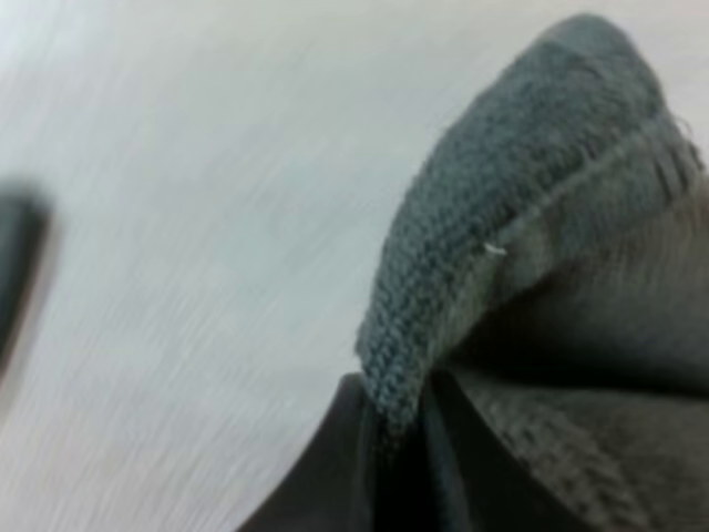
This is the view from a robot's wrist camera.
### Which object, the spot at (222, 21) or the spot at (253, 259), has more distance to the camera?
The spot at (222, 21).

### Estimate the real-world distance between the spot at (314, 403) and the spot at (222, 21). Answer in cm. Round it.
29 centimetres.

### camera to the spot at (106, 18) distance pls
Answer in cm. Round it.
54 centimetres.

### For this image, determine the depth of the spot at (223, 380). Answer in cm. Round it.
37 centimetres.

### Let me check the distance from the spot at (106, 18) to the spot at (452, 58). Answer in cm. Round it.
31 centimetres.

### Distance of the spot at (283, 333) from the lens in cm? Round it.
37 centimetres.

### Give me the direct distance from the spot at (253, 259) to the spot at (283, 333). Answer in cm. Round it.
5 centimetres.

